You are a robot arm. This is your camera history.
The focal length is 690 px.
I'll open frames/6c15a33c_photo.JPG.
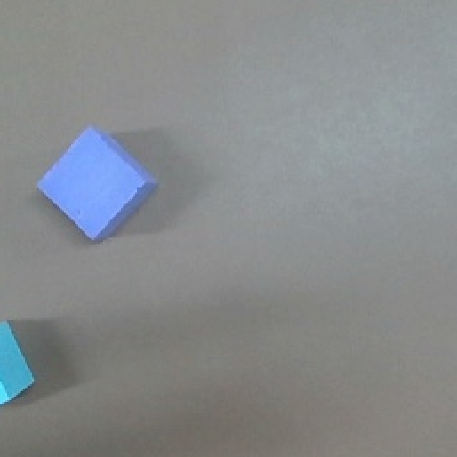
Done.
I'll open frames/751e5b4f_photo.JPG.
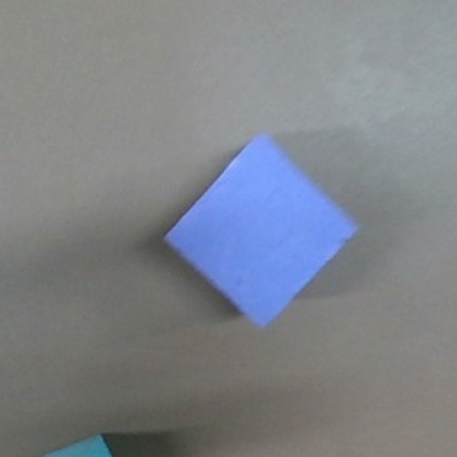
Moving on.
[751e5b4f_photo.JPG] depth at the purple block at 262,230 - 11.5 in
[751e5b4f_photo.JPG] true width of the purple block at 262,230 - 2.3 in
